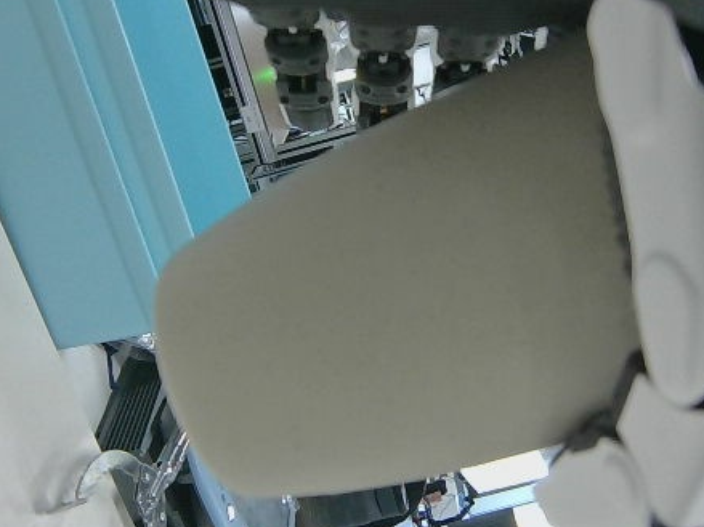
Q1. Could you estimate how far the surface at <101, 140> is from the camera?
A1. 48.7 cm.

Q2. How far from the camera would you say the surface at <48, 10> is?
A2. Close to 46.3 cm.

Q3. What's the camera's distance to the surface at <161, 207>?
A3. The depth is 50.3 cm.

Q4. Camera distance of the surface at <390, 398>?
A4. Its depth is about 11.3 cm.

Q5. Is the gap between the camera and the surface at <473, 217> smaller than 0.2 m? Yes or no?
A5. yes

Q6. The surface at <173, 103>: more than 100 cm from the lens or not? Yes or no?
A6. no

